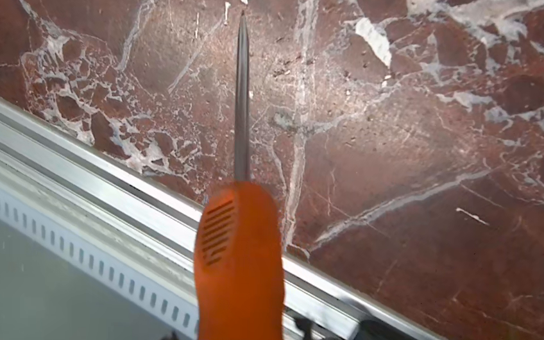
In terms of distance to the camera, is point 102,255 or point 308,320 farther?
point 102,255

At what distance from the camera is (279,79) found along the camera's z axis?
24.8 cm

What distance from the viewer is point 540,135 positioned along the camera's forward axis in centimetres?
22.0

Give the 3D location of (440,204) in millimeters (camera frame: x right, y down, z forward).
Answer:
(92, 17, 254)

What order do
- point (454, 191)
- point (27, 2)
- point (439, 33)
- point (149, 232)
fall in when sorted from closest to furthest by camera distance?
point (439, 33) < point (454, 191) < point (27, 2) < point (149, 232)

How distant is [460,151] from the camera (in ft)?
0.773

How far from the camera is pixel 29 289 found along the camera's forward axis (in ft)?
1.478

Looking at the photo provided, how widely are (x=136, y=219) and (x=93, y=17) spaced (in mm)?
151

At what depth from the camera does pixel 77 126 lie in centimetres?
32.1

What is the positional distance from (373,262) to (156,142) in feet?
0.532

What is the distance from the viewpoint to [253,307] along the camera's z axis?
0.085m

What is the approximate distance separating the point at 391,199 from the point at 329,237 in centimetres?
4.9

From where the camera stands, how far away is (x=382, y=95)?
0.768ft

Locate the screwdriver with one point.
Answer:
[238, 230]

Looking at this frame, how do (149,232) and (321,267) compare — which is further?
(149,232)

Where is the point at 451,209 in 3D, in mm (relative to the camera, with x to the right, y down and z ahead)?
(97, 19, 253)

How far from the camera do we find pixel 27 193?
0.375 metres

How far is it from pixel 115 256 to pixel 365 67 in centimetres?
26.1
